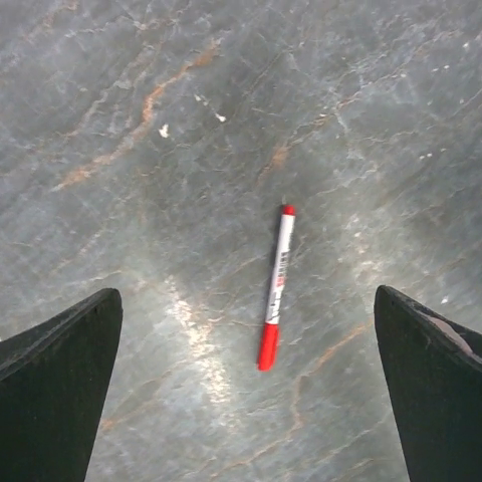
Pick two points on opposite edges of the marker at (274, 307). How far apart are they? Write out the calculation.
True size ~ 14.2 cm
Edge pixels: (265, 369), (291, 206)
Apparent size = sqrt((291 - 265)**2 + (369 - 206)**2) = 165 px
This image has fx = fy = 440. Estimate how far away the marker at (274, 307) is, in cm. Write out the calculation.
Depth = focal length * true size / apparent size = 440 * 14.2 / 165 = 37.9 cm
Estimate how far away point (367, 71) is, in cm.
36.8
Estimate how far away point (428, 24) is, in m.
0.371
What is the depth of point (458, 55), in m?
0.376
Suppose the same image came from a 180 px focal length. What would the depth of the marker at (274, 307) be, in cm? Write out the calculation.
Depth = focal length * true size / apparent size = 180 * 14.2 / 165 = 15.5 cm
